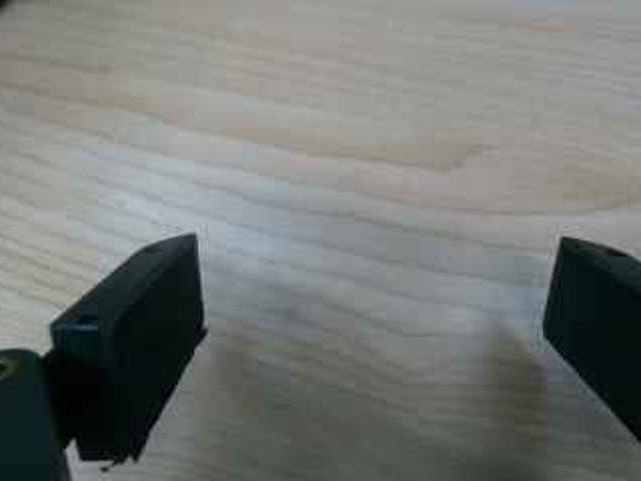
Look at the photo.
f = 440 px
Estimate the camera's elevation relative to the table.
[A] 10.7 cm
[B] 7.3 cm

A

